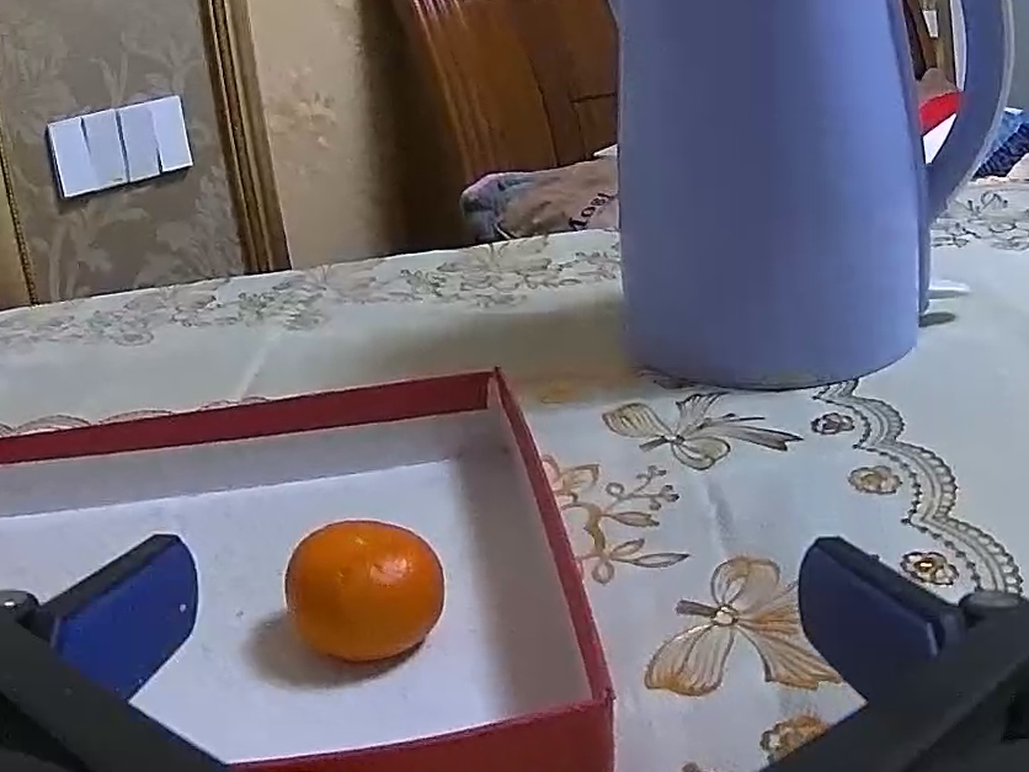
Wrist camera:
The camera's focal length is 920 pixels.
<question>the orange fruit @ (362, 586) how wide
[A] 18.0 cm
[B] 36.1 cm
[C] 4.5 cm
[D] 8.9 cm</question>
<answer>[C]</answer>
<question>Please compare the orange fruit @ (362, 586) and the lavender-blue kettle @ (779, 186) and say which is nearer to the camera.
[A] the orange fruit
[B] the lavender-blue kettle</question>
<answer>[A]</answer>
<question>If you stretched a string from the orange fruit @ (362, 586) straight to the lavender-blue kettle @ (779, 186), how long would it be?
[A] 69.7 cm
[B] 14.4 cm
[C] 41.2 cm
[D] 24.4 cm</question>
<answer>[D]</answer>
